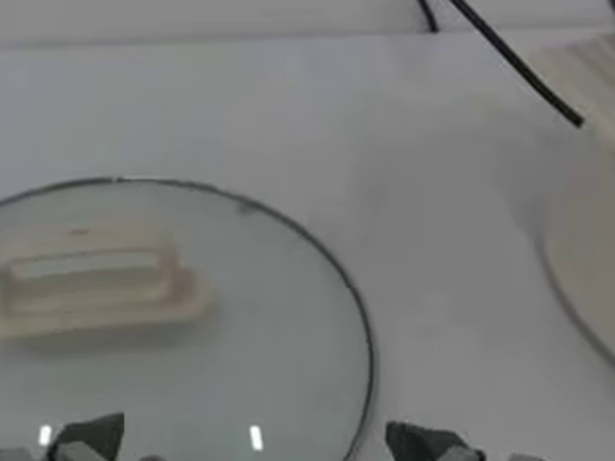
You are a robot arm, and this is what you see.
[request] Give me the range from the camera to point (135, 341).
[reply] 0.315 m
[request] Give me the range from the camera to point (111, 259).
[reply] 0.289 m
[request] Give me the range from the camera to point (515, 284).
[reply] 0.379 m
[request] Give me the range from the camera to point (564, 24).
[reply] 0.692 m
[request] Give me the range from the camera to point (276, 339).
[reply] 0.328 m
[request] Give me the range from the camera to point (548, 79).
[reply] 0.301 m
